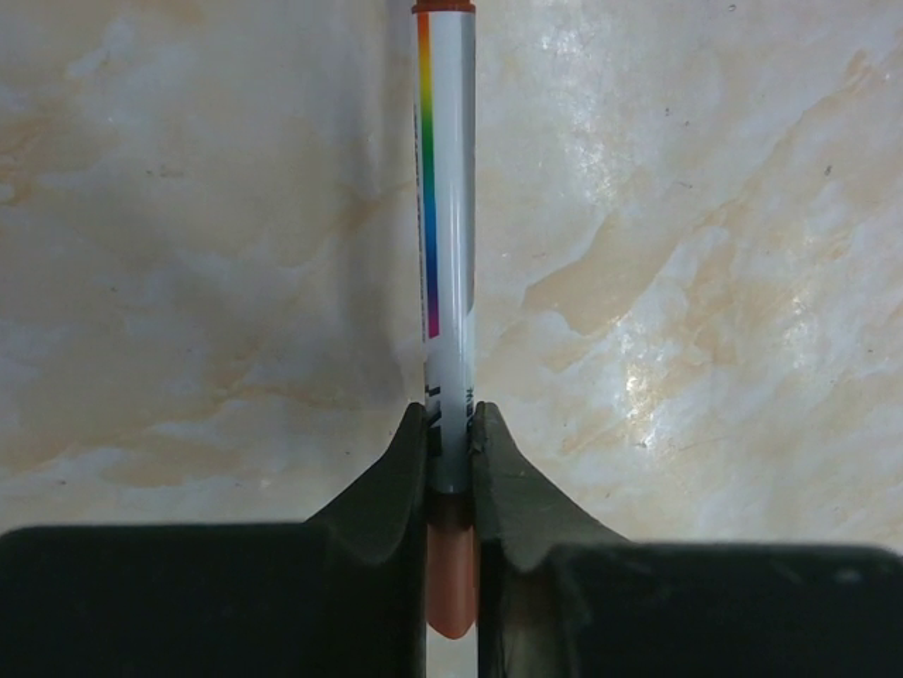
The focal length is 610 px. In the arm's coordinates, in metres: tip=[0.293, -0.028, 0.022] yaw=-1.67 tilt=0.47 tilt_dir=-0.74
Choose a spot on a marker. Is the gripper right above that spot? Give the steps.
Marker: pixel (452, 373)
Going straight down, the gripper lands at: (444, 395)
Gap right in the picture ≈ -0.007 m
Gap up in the picture ≈ 0.025 m
Picture right, in the arm's axes = (cos(yaw), sin(yaw)) = (cos(-1.67), sin(-1.67)) = (-0.099, -0.995)
Picture up, in the arm's axes = (-sin(yaw), cos(yaw)) = (0.995, -0.099)
Move = gap right × picture right + gap up × picture up = -0.007 × (-0.099, -0.995) + 0.025 × (0.995, -0.099) = (0.026, 0.004) m
Goal = tip + move = (0.293, -0.028) + (0.026, 0.004) = (0.319, -0.024) m
Length of the move = √(0.026² + 0.004²) = 0.026 m
Lined up (within 0.02 m)? 0.026 ≥ 0.02, so no
